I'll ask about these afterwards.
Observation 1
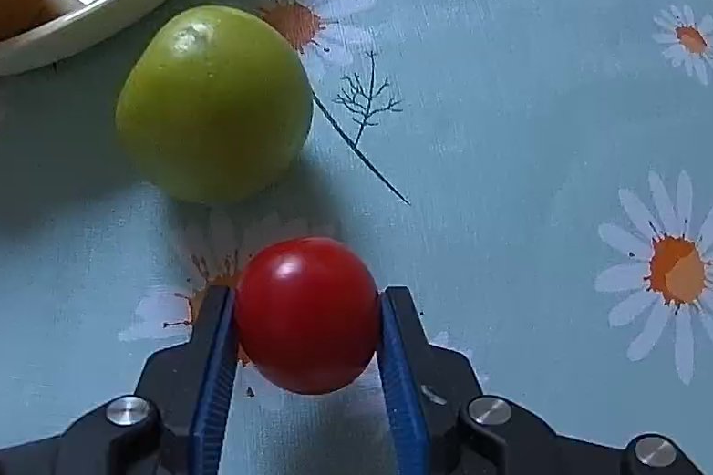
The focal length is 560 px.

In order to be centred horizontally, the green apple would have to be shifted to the right.
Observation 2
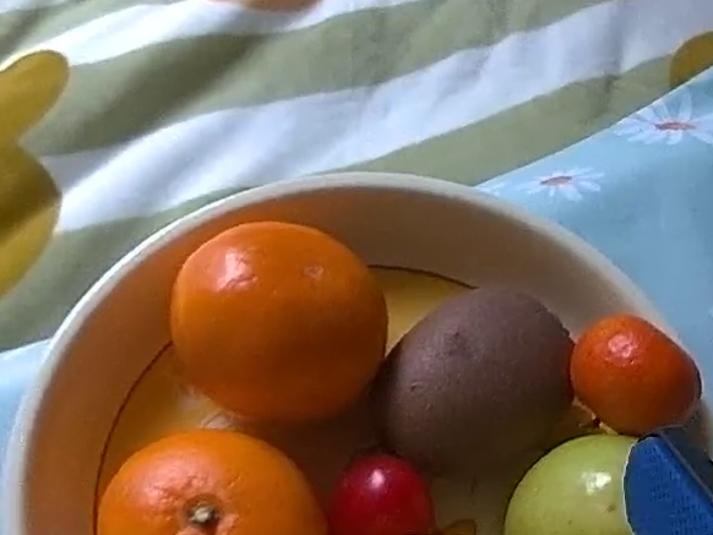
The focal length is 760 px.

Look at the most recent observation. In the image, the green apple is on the right.
